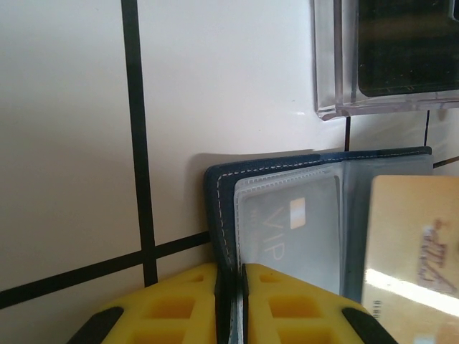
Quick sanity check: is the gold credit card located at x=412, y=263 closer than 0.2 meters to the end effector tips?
Yes
